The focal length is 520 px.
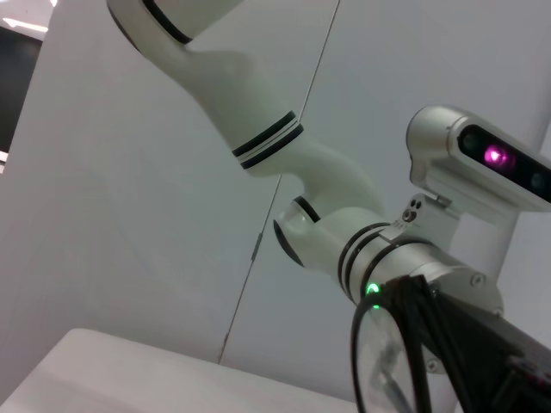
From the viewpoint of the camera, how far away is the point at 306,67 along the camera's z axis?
0.730m

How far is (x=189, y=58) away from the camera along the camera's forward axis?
1.218ft

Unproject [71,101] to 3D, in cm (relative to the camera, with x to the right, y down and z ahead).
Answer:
(-28.4, -14.5, 71.1)

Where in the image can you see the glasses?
(387,361)

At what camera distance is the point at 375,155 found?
29.42 inches

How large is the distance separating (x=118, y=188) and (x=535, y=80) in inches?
24.09

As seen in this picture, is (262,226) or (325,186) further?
(262,226)

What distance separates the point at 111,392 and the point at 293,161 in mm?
329

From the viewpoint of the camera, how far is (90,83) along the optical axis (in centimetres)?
71.1

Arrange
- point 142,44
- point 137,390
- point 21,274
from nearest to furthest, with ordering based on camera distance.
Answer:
point 142,44
point 137,390
point 21,274

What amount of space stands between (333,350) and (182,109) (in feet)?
1.341

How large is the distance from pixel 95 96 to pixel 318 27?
1.047 feet

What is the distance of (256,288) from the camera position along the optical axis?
74.8cm

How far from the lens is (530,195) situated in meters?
0.325

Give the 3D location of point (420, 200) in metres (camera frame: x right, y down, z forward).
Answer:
(0.094, -0.005, 0.354)

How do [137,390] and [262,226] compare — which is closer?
[137,390]

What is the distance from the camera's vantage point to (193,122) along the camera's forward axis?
0.725 metres

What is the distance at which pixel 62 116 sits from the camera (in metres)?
0.711
